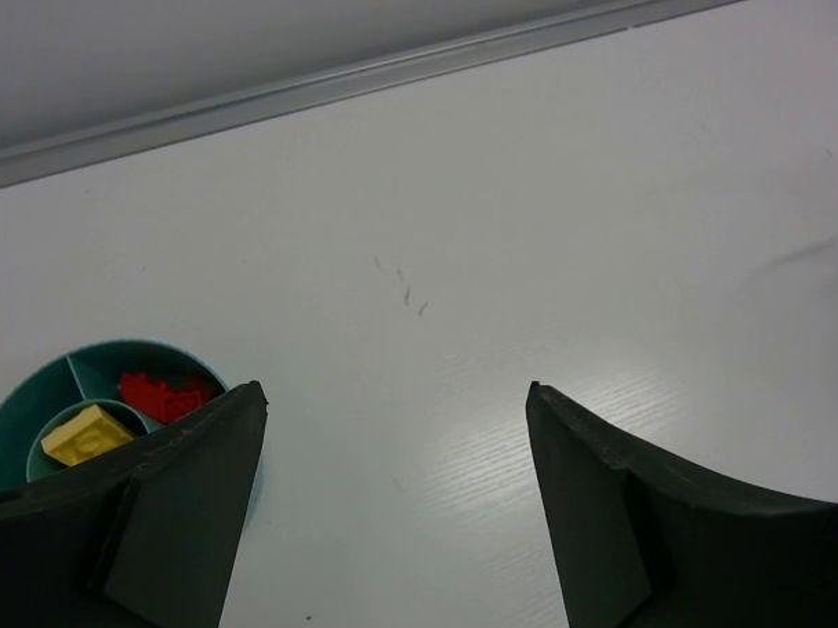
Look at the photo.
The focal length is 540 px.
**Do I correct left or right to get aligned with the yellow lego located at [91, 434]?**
I'd say left.

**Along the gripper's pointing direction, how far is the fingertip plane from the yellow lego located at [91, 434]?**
2.3 in or so.

